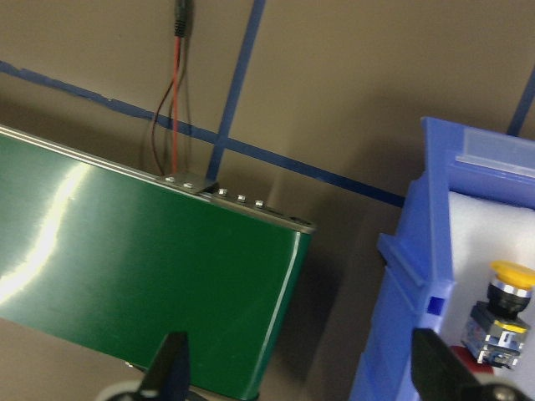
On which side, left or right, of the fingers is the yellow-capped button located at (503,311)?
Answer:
Right.
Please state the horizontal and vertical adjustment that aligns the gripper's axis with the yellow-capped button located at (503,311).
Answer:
Right by 6.7 inches, then down by 1.7 inches.
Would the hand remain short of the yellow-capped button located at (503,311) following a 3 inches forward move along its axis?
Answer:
Yep.
